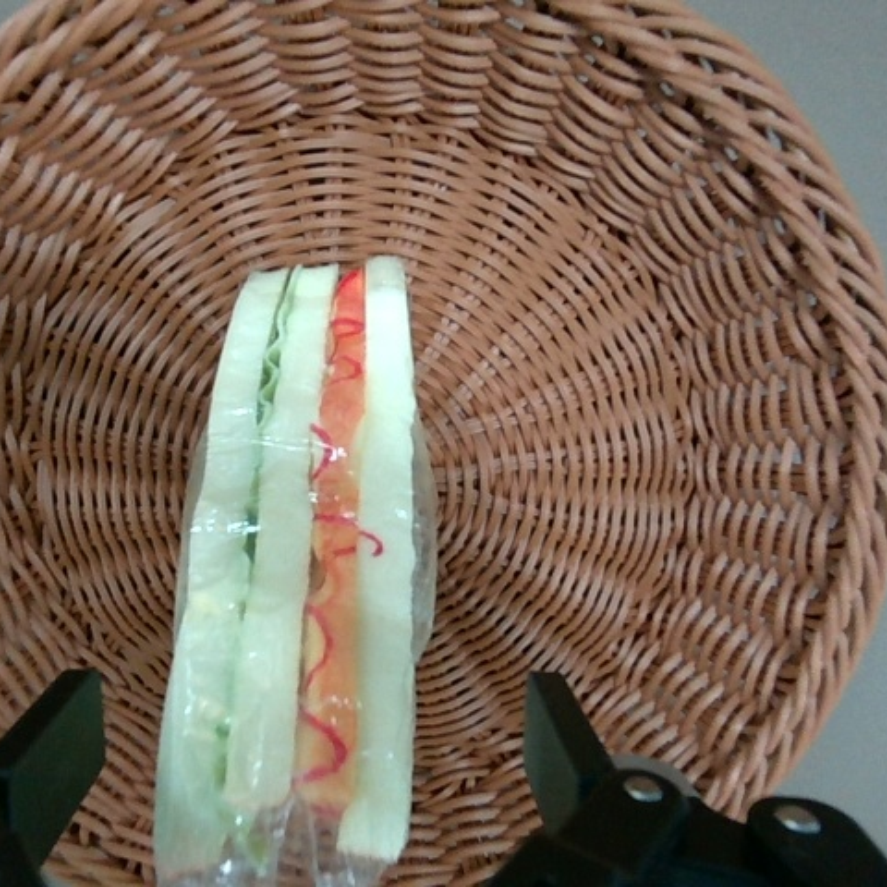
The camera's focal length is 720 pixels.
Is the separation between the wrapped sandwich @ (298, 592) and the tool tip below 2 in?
Yes.
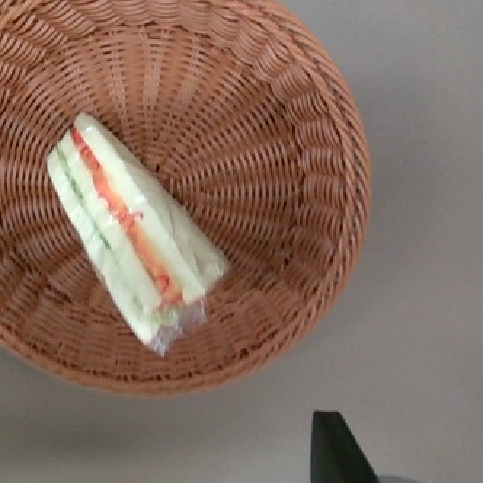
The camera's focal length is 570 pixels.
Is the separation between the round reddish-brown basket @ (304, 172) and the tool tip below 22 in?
Yes.
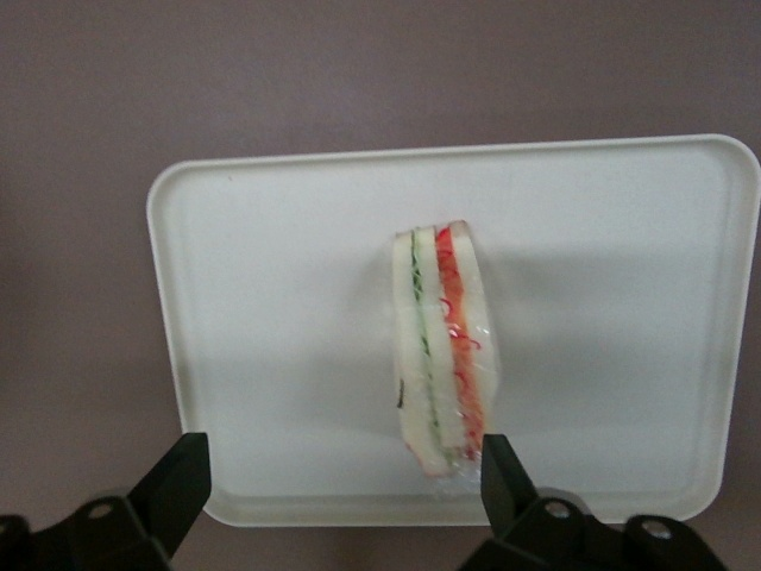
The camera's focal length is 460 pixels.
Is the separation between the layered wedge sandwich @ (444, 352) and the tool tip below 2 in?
No.
